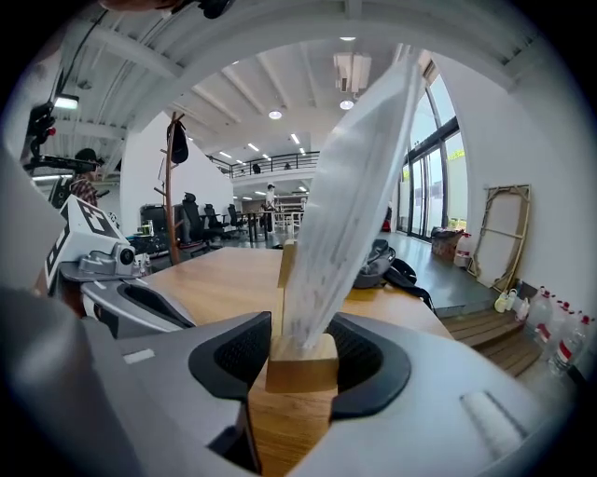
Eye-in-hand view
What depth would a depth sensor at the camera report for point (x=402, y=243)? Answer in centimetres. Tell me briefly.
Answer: Depth: 288 cm.
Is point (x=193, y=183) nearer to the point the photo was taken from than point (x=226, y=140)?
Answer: yes
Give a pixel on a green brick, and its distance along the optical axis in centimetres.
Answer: I can't find the green brick in this picture.
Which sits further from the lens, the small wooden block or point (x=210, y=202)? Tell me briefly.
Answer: Point (x=210, y=202) is more distant.
